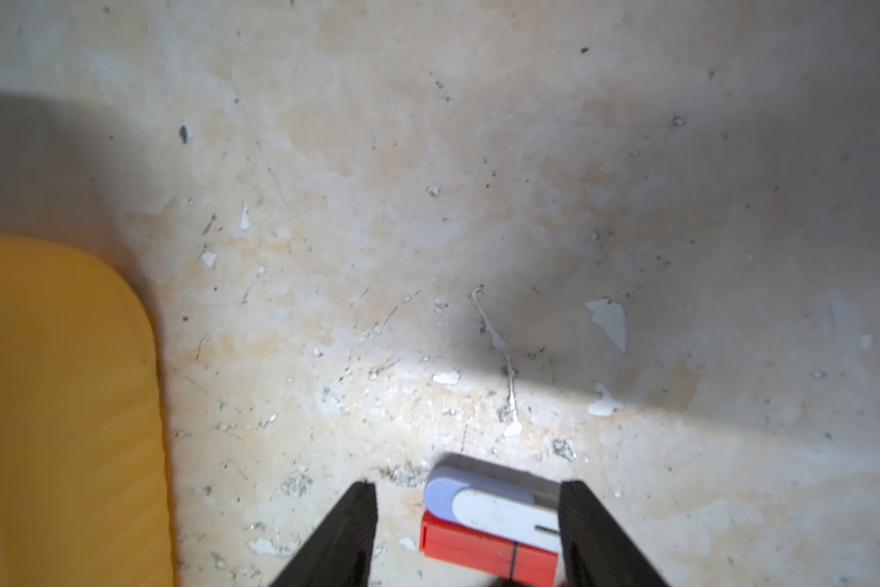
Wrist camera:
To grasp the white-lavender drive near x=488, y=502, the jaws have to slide right.
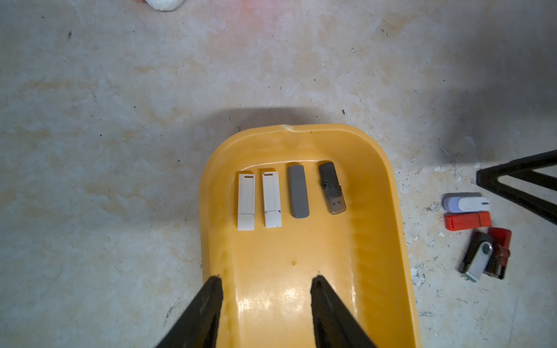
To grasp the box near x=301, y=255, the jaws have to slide right.
